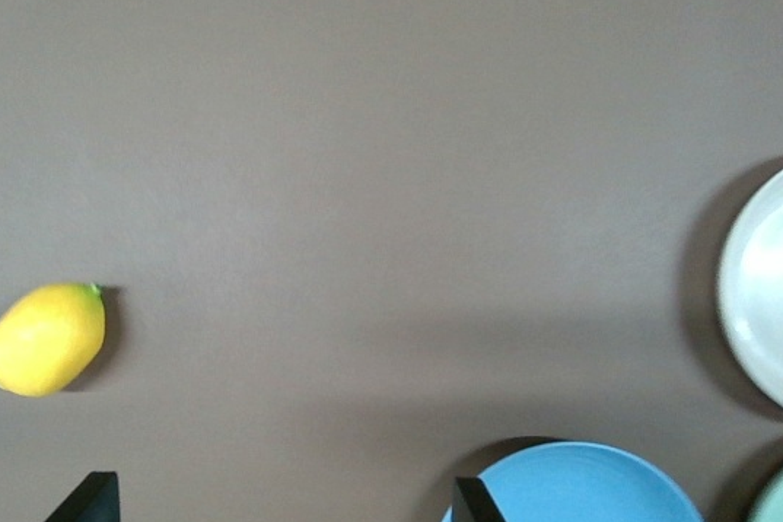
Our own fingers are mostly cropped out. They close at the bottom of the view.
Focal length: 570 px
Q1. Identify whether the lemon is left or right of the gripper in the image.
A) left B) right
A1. A)

